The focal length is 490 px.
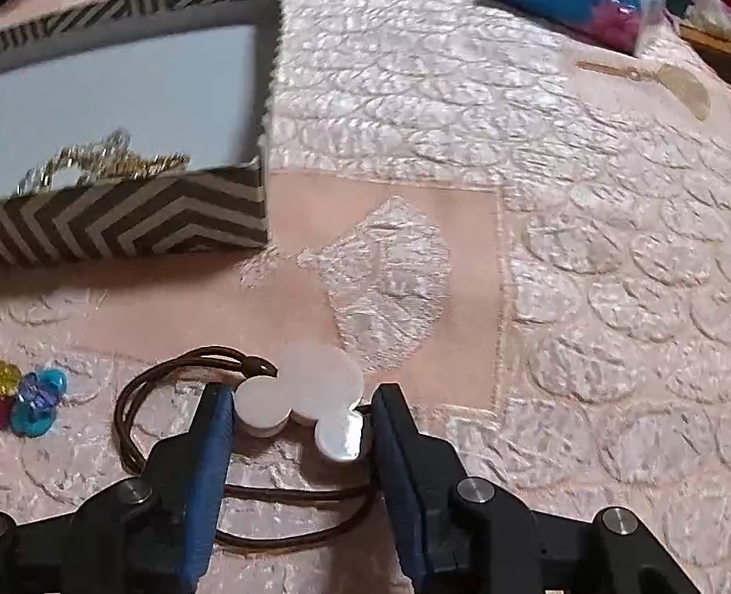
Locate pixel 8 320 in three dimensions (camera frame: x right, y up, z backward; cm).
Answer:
(-13.0, -1.0, -14.5)

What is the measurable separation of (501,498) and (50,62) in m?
0.384

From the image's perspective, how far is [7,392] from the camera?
11.4cm

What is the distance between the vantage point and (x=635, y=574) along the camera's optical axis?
6.0cm

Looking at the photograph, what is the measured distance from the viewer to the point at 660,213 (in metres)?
0.190

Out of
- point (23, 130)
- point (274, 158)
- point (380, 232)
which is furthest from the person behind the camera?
point (23, 130)

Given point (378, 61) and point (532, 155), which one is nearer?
point (532, 155)

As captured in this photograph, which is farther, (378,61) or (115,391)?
(378,61)

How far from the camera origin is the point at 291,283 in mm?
159

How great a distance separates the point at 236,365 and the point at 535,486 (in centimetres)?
9.2

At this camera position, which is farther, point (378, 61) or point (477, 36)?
point (477, 36)

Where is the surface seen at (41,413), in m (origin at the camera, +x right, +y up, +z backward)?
(-0.095, -0.037, -0.120)

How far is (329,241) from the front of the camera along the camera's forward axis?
0.171m

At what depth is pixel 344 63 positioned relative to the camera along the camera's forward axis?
258 mm

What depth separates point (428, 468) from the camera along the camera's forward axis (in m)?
0.090

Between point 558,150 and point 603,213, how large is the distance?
0.143ft

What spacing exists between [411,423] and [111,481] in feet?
0.272

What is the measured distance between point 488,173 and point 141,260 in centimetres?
14.2

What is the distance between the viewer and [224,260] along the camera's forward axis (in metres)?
0.163

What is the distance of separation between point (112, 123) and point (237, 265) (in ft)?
0.425

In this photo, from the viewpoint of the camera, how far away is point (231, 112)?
22.1cm

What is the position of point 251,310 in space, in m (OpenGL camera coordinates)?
(-0.036, -0.004, -0.152)

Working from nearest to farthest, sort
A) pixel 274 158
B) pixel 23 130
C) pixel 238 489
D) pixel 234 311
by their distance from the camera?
1. pixel 238 489
2. pixel 234 311
3. pixel 274 158
4. pixel 23 130
